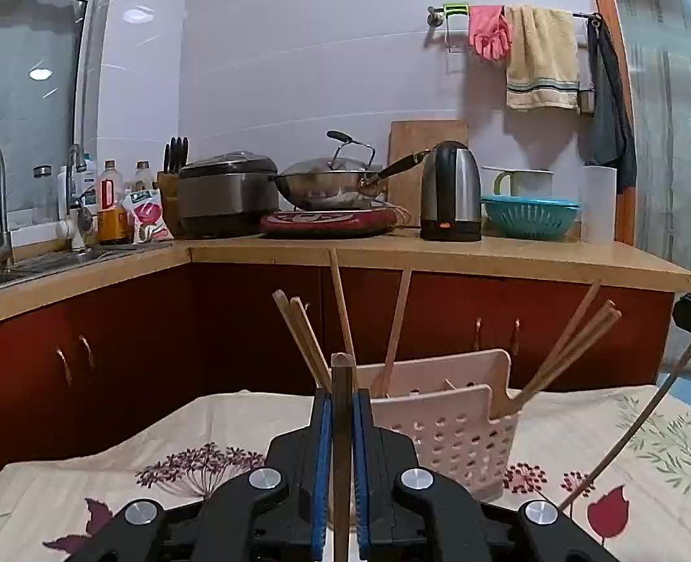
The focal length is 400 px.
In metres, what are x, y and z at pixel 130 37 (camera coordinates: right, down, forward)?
(-0.863, -1.002, 1.223)

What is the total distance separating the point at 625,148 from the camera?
2.979 ft

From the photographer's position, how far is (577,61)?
0.94 metres

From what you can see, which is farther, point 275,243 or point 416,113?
point 416,113

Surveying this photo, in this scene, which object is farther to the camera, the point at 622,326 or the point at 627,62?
the point at 627,62

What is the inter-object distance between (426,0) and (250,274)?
1113mm

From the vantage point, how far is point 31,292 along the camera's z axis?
0.52 m

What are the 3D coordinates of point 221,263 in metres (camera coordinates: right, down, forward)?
(-0.295, -0.044, 0.919)

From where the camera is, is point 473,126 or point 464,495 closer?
point 464,495

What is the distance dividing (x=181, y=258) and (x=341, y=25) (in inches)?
40.03

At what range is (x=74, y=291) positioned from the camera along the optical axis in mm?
615

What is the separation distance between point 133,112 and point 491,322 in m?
1.48

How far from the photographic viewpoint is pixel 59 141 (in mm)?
1167

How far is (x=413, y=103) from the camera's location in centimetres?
122.6

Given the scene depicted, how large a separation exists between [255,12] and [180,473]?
164.5 cm

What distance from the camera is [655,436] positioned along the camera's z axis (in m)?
0.40

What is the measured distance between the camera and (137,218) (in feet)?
3.49
